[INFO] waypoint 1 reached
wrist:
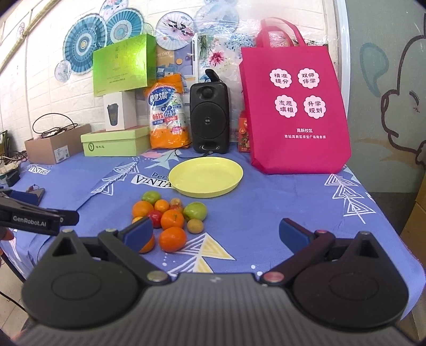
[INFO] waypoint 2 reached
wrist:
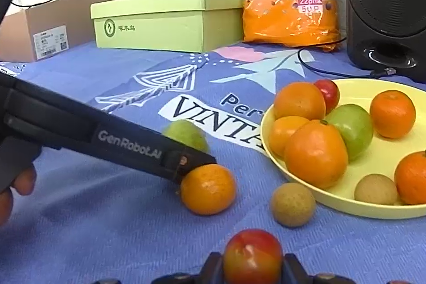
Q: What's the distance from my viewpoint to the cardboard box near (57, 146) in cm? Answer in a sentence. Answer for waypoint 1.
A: The z-distance from the camera to the cardboard box near (57, 146) is 62.9 cm.
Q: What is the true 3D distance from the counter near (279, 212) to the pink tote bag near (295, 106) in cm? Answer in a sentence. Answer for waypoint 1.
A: The counter near (279, 212) and the pink tote bag near (295, 106) sit about 32.5 cm from each other.
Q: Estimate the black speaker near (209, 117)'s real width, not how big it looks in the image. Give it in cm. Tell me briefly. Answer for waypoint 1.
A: For the black speaker near (209, 117), the width is 12.8 cm.
